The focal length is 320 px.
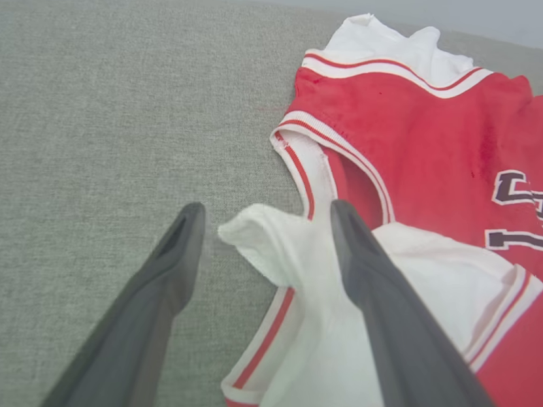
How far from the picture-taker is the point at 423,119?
220 mm

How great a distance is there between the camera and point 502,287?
5.96 inches

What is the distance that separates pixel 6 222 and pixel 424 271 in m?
0.20

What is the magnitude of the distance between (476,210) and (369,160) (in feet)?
0.24

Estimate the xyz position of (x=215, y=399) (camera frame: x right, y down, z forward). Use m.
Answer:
(-0.023, 0.081, 0.136)

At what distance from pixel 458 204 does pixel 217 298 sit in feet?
0.49

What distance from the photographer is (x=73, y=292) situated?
146 mm

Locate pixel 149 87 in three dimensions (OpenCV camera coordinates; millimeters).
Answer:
(-81, -78, 212)

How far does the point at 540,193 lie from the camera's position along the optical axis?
0.707ft

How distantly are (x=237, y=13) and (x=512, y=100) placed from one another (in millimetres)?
238

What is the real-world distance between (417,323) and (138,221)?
0.14 metres

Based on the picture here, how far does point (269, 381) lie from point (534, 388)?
127 mm

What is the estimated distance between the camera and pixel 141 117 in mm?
198

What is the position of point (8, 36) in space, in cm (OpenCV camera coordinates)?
(-18.9, -11.9, 22.1)

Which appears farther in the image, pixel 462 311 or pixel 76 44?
pixel 76 44

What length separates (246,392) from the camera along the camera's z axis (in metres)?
0.14

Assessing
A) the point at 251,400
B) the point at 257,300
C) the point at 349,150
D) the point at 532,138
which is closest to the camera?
the point at 251,400

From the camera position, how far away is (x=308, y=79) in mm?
224

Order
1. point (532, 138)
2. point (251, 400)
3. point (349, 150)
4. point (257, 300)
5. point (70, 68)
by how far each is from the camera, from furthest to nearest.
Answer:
1. point (532, 138)
2. point (70, 68)
3. point (349, 150)
4. point (257, 300)
5. point (251, 400)

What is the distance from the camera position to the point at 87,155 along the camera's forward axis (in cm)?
18.0

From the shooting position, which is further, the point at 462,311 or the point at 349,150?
the point at 349,150

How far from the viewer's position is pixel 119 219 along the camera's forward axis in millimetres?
165
